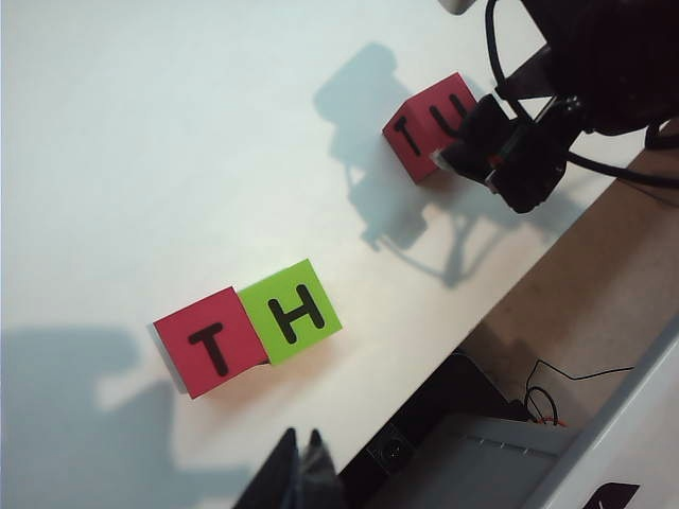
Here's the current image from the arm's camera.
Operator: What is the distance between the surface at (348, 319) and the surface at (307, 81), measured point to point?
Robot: 0.19 metres
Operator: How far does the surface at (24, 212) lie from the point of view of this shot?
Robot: 0.33 metres
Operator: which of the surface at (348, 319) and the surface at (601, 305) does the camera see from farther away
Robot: the surface at (601, 305)
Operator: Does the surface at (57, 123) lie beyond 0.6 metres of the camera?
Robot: no
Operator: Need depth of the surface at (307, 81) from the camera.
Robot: 0.39 metres
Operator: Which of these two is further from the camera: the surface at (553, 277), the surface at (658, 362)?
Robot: the surface at (553, 277)
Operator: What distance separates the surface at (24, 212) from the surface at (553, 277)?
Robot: 1.24 metres
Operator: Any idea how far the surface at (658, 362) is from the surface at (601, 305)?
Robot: 1.00 metres
